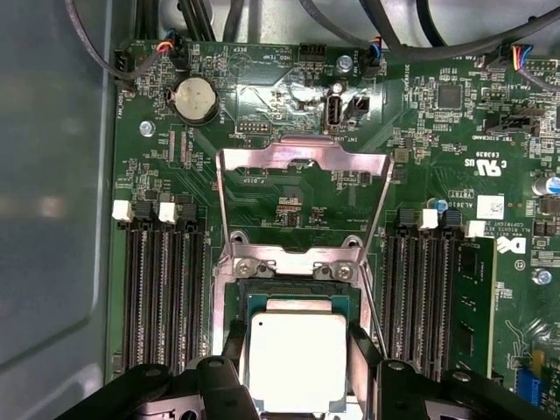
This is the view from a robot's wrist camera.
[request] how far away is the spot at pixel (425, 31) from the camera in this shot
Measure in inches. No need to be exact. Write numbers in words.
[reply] Seven inches
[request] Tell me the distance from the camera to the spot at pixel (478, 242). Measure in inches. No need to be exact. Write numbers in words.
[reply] Six inches
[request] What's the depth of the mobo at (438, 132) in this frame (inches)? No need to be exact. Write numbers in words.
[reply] Seven inches
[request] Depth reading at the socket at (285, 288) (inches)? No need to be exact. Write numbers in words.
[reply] Six inches
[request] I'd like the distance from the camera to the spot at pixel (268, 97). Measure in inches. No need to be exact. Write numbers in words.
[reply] Seven inches
